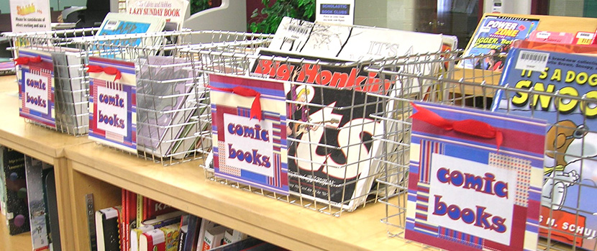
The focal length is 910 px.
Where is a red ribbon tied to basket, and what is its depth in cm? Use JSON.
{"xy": [459, 125], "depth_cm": 101.9}
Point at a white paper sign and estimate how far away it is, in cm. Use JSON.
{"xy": [472, 198], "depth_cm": 102.3}
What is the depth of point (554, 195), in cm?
106.8
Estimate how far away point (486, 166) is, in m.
1.011
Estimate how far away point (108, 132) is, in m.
1.527
